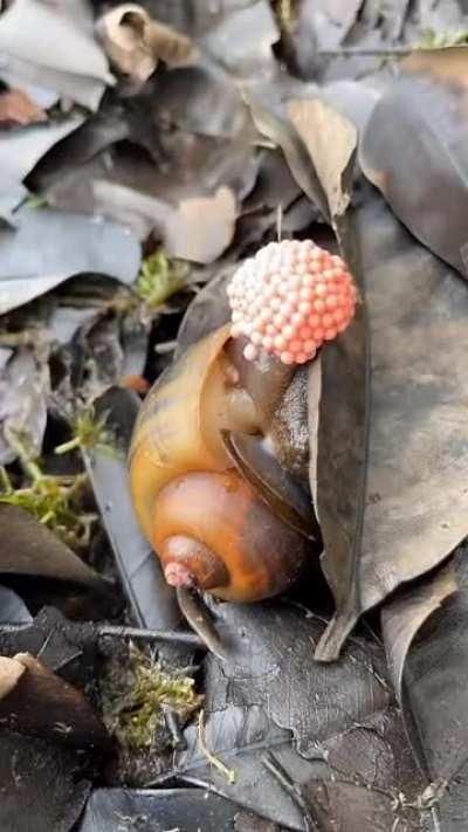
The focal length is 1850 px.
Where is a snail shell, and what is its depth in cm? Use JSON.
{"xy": [207, 482], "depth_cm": 34.3}
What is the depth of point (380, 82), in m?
0.393
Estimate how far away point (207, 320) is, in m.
0.377
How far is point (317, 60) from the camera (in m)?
0.408
